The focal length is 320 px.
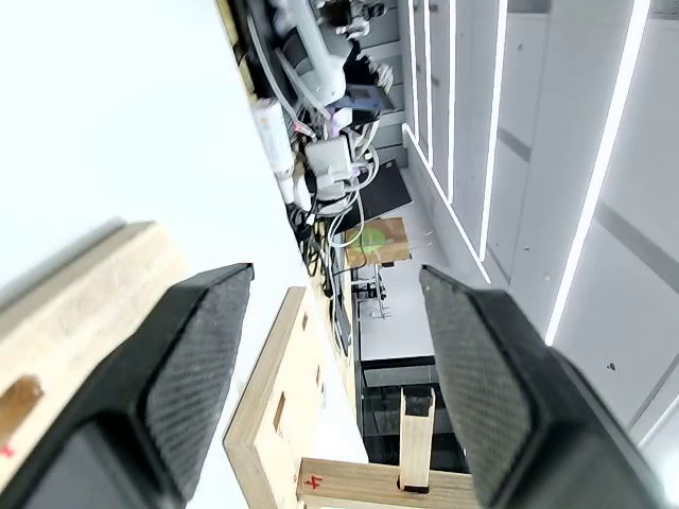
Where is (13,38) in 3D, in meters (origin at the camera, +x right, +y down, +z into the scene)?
(-0.131, -0.091, 0.124)

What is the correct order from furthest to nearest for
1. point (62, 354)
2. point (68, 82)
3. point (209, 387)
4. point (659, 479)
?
point (68, 82)
point (62, 354)
point (209, 387)
point (659, 479)

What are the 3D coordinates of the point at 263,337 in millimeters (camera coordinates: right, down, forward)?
(-77, 78, 332)

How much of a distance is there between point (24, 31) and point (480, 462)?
0.222 metres

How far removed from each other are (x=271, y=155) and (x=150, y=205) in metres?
0.254

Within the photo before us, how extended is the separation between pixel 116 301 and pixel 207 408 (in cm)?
8.7

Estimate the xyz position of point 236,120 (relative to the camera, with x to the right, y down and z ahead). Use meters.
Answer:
(-0.107, -0.150, 0.341)

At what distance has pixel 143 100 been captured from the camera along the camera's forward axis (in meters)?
0.202

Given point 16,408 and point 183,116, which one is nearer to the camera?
point 16,408

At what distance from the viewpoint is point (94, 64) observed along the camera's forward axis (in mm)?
167

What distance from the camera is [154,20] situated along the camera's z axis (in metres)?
0.222

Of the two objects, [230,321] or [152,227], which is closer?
[230,321]

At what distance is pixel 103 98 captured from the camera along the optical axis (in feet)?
0.558

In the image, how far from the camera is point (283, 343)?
1.089 ft

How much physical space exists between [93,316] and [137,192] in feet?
0.300

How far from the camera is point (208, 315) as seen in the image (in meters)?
0.072

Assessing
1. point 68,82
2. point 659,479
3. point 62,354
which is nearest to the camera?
point 659,479

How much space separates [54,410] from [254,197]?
0.285 m

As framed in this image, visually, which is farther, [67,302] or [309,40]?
[309,40]

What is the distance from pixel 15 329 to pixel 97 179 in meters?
0.092

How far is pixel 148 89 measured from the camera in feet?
0.679

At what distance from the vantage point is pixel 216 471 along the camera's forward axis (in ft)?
0.728

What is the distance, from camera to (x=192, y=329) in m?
0.066
